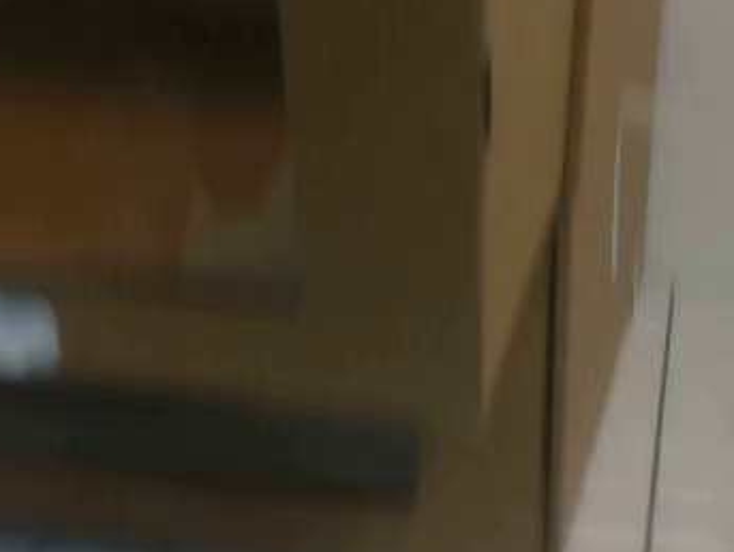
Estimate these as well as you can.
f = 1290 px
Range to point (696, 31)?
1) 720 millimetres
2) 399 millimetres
1
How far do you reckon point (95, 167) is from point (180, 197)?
24 millimetres
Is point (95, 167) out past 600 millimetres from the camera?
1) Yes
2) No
2
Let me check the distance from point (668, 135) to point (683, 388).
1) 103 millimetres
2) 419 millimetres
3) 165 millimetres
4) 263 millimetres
3
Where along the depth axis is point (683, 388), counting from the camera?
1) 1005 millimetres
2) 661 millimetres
2
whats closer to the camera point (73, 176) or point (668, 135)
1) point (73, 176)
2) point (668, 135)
1
